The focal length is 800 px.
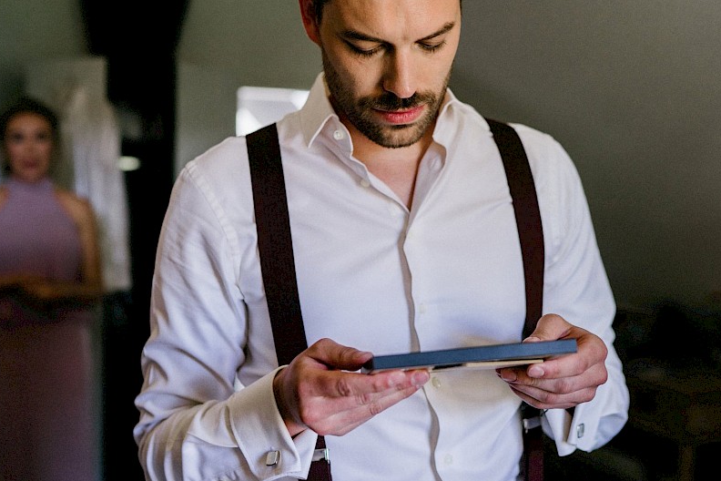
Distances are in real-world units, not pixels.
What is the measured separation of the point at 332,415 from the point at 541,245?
50 centimetres

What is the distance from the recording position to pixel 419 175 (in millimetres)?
1321

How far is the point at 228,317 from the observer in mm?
1256

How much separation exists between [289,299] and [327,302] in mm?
73

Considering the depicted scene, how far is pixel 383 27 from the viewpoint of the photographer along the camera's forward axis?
114 centimetres

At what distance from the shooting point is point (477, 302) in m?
1.29

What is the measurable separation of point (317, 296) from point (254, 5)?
98cm

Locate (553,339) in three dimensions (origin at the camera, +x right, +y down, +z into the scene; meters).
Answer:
(0.27, 0.14, 1.10)

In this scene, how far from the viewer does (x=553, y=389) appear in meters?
1.08

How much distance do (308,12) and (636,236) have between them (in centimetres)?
90

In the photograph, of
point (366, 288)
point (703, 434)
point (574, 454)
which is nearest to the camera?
point (366, 288)

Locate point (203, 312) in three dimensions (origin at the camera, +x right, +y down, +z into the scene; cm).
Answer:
(-24, 11, 124)

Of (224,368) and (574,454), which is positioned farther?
(574,454)

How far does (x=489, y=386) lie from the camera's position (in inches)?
50.8

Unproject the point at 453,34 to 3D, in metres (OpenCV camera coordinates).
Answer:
(0.14, -0.31, 1.20)

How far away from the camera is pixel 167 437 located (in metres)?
1.20

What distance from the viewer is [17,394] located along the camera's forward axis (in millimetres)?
1916

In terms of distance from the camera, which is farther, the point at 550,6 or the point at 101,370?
the point at 101,370

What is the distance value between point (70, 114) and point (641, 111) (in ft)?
4.23

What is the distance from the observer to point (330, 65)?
123cm

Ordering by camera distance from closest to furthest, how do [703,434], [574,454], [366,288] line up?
1. [366,288]
2. [703,434]
3. [574,454]

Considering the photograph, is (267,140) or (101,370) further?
(101,370)

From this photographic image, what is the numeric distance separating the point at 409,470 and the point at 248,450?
269mm
